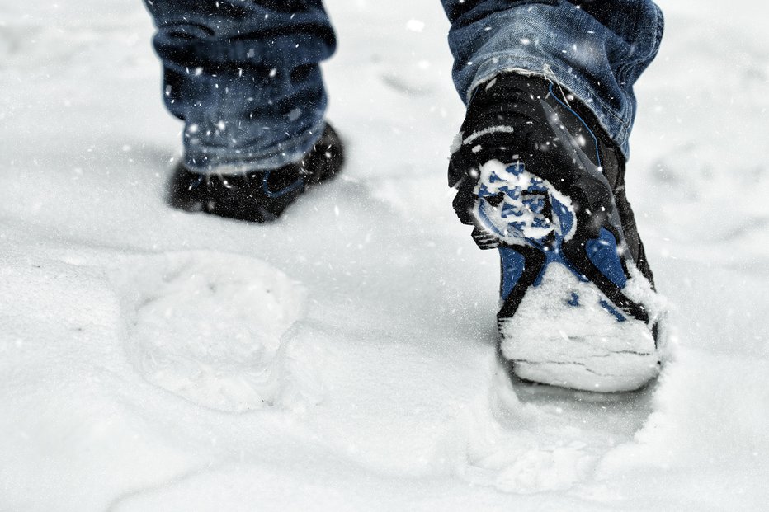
Q1. Give me the depth of the blue and black boot located at (x=558, y=237). In centimeters, please. Round it. Just the number.
A1. 66

Q2. Give me the depth of the black boot located at (x=257, y=185). In centimeters, please. Round it. Just the number.
A2. 87

Q3. Give me the depth of the footprint in snow located at (x=218, y=330). In centimeters, please. Round it. Just the number.
A3. 74

Q4. Give me the depth of the jean cuff located at (x=566, y=84). In centimeters, please. Round it. Just the number.
A4. 65

Q5. Give me the depth of the spot at (x=424, y=338). In centimeters, please. Round it. Just the number.
A5. 73

Q6. Give me the depth of the spot at (x=140, y=268). In centimeters, please. Round it. Just the number.
A6. 76

